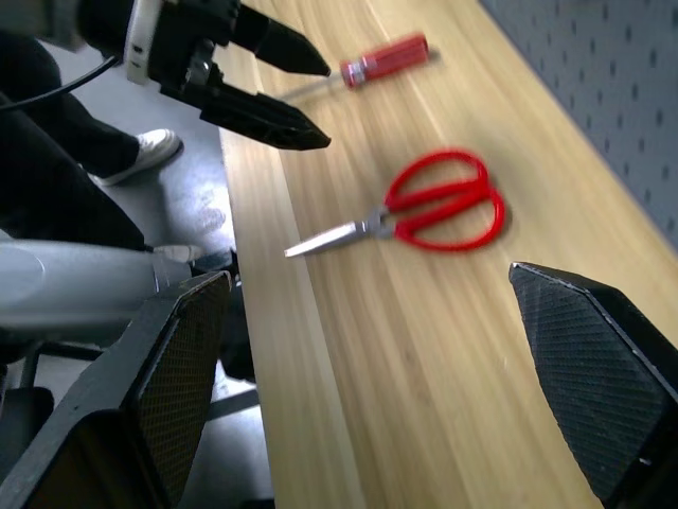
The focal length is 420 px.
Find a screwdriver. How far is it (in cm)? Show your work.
Pixel: (408, 52)
Opposite edges: (349, 60), (359, 87)
Size in pixels = sqrt((359 - 349)^2 + (87 - 60)^2) = 29 px
Actual size ≈ 2.7 cm
Depth = focal length * actual size / size in pixels = 420 * 2.7 / 29 = 39.1 cm
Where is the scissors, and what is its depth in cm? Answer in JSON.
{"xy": [462, 195], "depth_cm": 31.8}
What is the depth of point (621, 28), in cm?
25.1
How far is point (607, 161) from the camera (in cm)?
30.1
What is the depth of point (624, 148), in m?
0.280
